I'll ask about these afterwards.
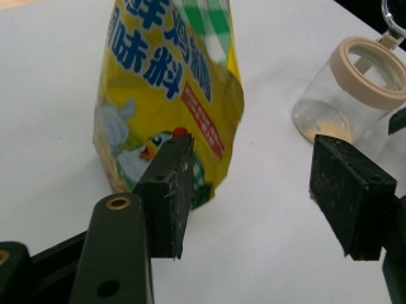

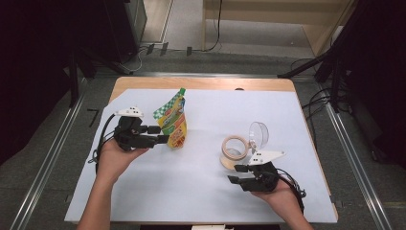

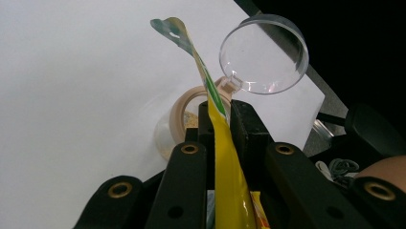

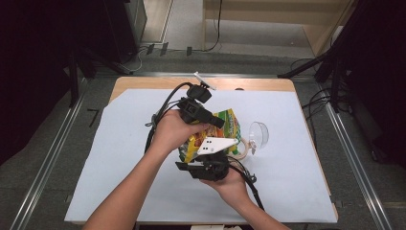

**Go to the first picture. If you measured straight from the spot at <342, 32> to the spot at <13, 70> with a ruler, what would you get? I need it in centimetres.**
45.2cm

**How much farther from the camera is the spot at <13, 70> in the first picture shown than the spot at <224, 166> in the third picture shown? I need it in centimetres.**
18.2cm

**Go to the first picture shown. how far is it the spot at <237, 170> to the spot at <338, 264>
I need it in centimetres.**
12.2cm

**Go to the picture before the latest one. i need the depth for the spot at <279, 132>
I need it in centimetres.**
37.2cm

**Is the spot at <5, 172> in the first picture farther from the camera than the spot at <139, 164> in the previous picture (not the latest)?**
No

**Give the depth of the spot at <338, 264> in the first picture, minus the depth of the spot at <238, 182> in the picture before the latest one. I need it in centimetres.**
15.8cm

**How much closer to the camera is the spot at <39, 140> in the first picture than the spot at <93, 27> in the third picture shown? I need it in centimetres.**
5.0cm

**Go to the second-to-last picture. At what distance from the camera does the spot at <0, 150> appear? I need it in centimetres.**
20.9cm

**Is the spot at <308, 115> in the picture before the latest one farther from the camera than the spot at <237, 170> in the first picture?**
Yes

